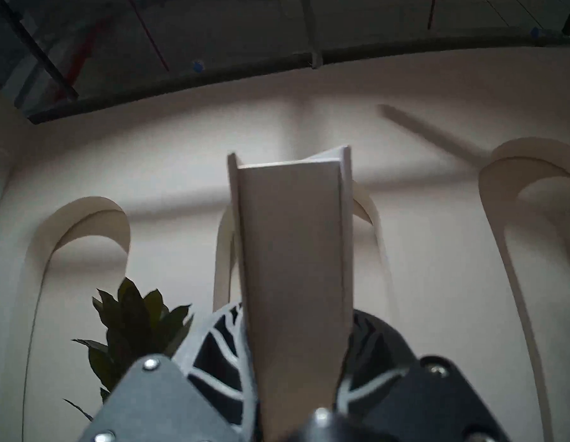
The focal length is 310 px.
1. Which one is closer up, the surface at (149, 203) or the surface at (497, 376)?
the surface at (497, 376)
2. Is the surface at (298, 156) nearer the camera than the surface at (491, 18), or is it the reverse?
the surface at (298, 156)
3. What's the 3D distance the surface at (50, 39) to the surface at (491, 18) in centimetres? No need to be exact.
roughly 562cm
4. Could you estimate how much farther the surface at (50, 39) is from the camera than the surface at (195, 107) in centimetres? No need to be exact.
roughly 138cm
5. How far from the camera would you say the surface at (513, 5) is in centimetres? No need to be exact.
roughly 313cm
